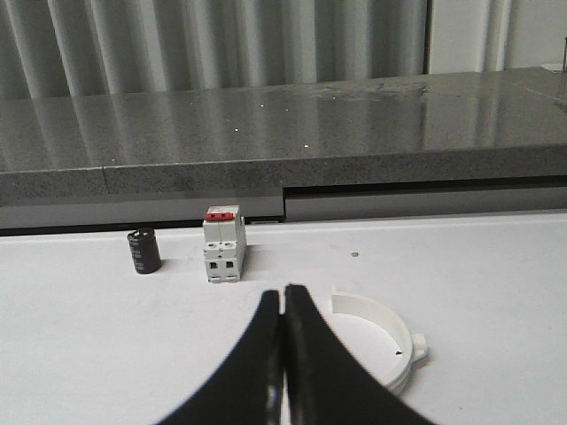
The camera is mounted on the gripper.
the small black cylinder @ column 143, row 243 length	5.2 centimeters
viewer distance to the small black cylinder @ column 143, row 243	48.8 centimeters
